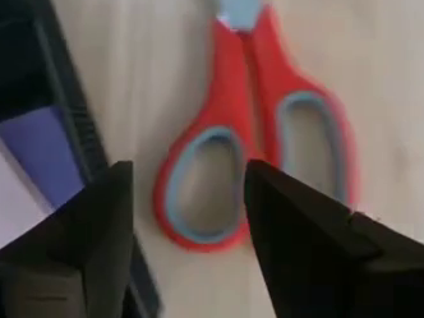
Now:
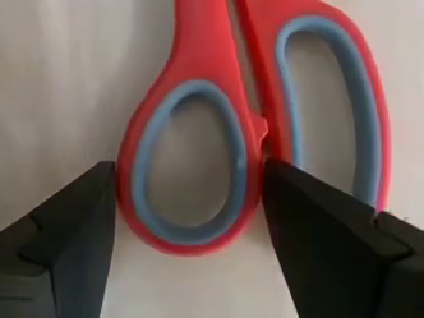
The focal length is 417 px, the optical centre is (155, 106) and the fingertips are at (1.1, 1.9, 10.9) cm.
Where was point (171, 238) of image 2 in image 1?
[193, 237]
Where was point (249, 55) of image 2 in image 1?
[259, 114]
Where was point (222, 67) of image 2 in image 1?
[238, 117]
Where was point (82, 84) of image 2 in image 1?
[132, 124]
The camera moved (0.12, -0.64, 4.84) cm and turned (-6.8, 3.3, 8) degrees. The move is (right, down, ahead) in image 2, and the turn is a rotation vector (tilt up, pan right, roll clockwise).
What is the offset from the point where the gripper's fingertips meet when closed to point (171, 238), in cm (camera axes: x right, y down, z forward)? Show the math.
In image 1: (193, 237)
Lens distortion: small
Corrected for the turn = (193, 237) rotated by (6.8, -3.3, -8) degrees = (182, 179)
Shift in y = 179 − 238 = -59 px
Pixels from centre = 179 − 106 = 73 px
Depth = (focal length × move down − pixels from centre × move ahead) ÷ shift = (417 × (-0.64) − 73 × 4.84) ÷ (-59) = (-266.88 − 353.32) ÷ (-59) = -620.2 ÷ (-59) = 10.5 cm
Right of the camera = (x − centre x) × depth ÷ focal length = (171 − 155) × 10.5 ÷ 417 = 0.4 cm
Down from the camera = (y − centre y) × depth ÷ focal length = (238 − 106) × 10.5 ÷ 417 = 3.3 cm
Offset = (right, down, depth) − fingertips = (0.4, 3.3, 10.5) − (1.1, 1.9, 10.9) = (-0.7, 1.4, -0.4) cm
Between the fingers? maybe
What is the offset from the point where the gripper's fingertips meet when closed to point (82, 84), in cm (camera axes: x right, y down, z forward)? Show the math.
In image 1: (132, 124)
Lens distortion: small
Corrected for the turn = (132, 124) rotated by (6.8, -3.3, -8) degrees = (107, 79)
Shift in x = 107 − 82 = 25 px
Pixels from centre = 107 − 155 = -48 px
Depth = (focal length × move right − pixels from centre × move ahead) ÷ shift = (417 × 0.12 − (-48) × 4.84) ÷ 25 = (50.04 − (-232.32)) ÷ 25 = 282.36 ÷ 25 = 11.3 cm
Right of the camera = (x − centre x) × depth ÷ focal length = (82 − 155) × 11.3 ÷ 417 = -2.0 cm
Down from the camera = (y − centre y) × depth ÷ focal length = (84 − 106) × 11.3 ÷ 417 = -0.6 cm
Offset = (right, down, depth) − fingertips = (-2.0, -0.6, 11.3) − (1.1, 1.9, 10.9) = (-3.1, -2.5, 0.4) cm
Between the fingers? no
